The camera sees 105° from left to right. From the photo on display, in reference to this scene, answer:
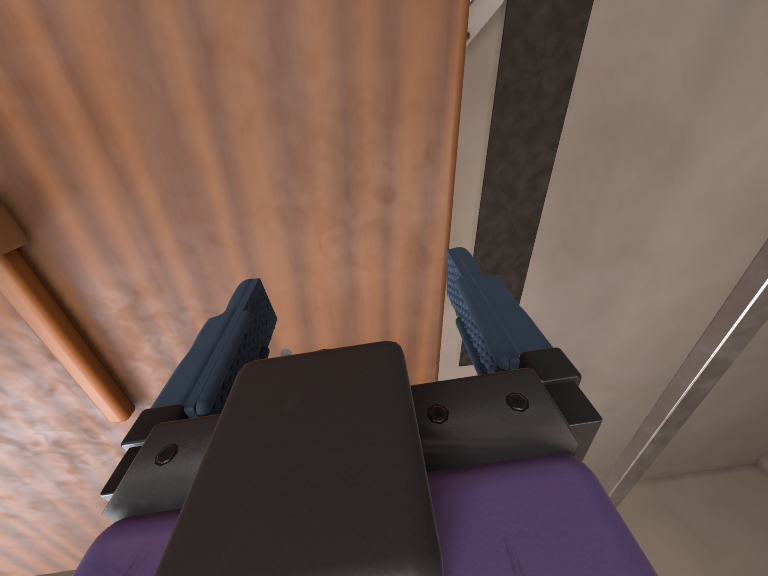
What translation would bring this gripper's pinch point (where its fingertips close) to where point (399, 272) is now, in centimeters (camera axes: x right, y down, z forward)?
(3.2, -1.7, 19.7)

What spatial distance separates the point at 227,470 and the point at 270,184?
29.3cm

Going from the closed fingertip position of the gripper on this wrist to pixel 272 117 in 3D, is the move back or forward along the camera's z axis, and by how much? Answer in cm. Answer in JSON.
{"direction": "forward", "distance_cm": 10.3}

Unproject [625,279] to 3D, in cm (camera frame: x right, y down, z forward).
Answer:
(110.2, -3.9, 135.3)

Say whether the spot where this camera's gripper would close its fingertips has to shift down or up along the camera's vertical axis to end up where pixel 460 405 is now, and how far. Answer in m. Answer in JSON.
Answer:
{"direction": "down", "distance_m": 0.028}

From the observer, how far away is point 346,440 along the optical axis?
0.041m

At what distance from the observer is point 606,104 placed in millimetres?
965

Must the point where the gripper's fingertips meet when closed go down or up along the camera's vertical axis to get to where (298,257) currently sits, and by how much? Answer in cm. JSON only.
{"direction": "up", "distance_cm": 3.3}

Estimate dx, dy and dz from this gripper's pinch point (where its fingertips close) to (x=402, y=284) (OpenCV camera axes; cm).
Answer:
(3.7, -0.3, 20.6)

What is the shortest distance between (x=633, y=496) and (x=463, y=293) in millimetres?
3447

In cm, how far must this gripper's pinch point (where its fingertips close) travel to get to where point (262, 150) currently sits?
19.6

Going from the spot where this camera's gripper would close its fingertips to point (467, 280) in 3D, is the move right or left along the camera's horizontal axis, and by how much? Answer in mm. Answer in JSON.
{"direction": "right", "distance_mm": 49}

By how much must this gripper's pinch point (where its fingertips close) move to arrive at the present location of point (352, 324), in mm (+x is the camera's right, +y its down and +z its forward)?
(-27, 49, 230)

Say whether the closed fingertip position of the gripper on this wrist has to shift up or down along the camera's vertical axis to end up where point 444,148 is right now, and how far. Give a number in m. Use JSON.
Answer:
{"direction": "up", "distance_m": 0.135}

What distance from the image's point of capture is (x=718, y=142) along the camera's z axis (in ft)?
3.514

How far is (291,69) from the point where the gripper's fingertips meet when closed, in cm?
20.8

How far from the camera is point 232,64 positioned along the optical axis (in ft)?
0.783

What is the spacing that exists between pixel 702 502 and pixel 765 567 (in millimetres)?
393

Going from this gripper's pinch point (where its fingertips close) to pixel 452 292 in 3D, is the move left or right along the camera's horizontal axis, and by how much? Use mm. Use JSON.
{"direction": "right", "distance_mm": 48}

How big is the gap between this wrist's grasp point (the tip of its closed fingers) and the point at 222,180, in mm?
212
